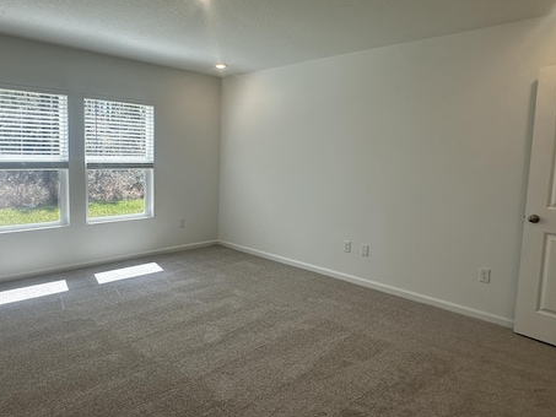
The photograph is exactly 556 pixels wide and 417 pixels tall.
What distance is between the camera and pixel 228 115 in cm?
543

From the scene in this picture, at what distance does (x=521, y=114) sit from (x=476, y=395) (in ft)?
7.11

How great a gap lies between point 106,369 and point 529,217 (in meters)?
3.28

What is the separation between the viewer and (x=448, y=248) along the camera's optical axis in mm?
3683

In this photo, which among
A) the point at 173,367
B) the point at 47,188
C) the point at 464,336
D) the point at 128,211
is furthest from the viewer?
the point at 128,211

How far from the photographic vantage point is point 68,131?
3.96 m

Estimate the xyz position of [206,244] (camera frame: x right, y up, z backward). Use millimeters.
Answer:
(-1086, -538, -5630)

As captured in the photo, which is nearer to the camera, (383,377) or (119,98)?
(383,377)

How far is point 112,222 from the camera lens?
4.49 m

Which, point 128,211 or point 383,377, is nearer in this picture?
point 383,377

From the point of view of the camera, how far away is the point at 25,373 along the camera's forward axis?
2234mm

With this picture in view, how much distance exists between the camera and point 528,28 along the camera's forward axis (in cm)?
316

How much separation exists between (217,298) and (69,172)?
7.25 ft

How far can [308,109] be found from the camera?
4519 millimetres

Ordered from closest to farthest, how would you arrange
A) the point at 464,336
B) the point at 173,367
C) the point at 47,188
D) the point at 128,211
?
the point at 173,367
the point at 464,336
the point at 47,188
the point at 128,211

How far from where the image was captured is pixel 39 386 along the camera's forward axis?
2.12 meters

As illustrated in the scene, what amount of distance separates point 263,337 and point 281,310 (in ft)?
1.80

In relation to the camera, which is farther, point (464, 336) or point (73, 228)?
point (73, 228)

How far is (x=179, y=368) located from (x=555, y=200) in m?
2.98

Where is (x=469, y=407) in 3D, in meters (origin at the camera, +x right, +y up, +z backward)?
(1.05, -1.11, -2.30)

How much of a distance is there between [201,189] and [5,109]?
2632mm

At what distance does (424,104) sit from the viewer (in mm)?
3690

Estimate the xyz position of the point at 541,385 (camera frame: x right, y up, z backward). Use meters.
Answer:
(1.61, -1.09, -2.59)
